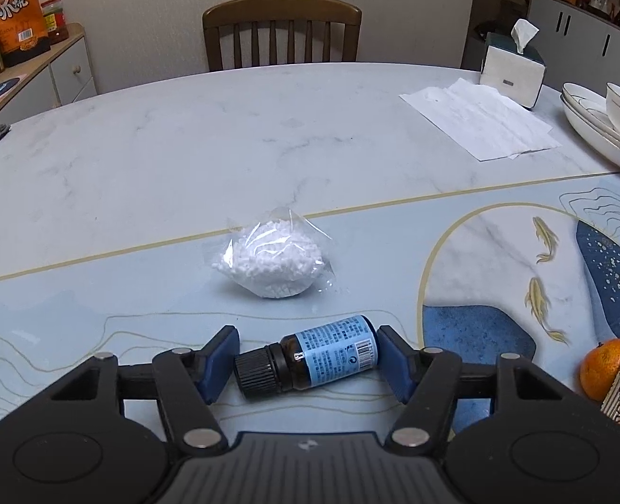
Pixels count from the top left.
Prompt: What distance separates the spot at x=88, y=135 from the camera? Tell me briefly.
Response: The spot at x=88, y=135 lies at roughly 12.4 in from the camera.

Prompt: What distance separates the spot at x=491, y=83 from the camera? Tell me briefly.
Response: The spot at x=491, y=83 lies at roughly 16.2 in from the camera.

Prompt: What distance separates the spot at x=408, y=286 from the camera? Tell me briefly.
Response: The spot at x=408, y=286 lies at roughly 7.8 in from the camera.

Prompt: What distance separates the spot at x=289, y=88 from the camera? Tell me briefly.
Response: The spot at x=289, y=88 lies at roughly 15.1 in from the camera.

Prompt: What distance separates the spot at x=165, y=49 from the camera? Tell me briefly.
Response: The spot at x=165, y=49 lies at roughly 34.6 in from the camera.

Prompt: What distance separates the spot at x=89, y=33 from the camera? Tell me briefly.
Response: The spot at x=89, y=33 lies at roughly 29.6 in from the camera.

